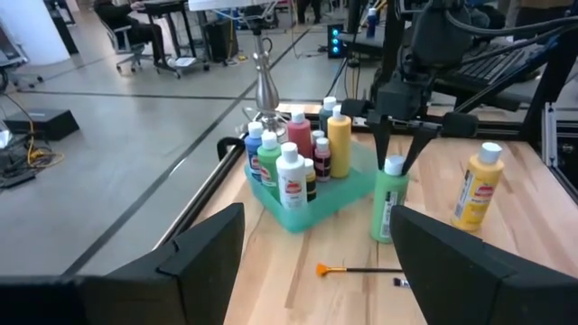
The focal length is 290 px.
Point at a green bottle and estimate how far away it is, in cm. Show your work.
Location: (392, 181)
Endpoints: (382, 242), (396, 156)
Size in pixels = √((396 − 382)² + (242 − 156)²) = 87 px
True size ≈ 13.7 cm
Depth = focal length × true size ÷ size in pixels = 290 × 13.7 ÷ 87 = 45.7 cm
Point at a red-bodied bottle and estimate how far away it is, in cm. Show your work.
Location: (300, 125)
Endpoints: (287, 135), (310, 133)
Size in pixels = √((310 − 287)² + (135 − 133)²) = 23 px
True size ≈ 4.3 cm
Depth = focal length × true size ÷ size in pixels = 290 × 4.3 ÷ 23 = 54.2 cm
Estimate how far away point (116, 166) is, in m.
2.072
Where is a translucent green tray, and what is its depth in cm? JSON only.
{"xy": [340, 192], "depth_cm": 50.4}
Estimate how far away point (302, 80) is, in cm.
276.0
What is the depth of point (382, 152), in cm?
42.8
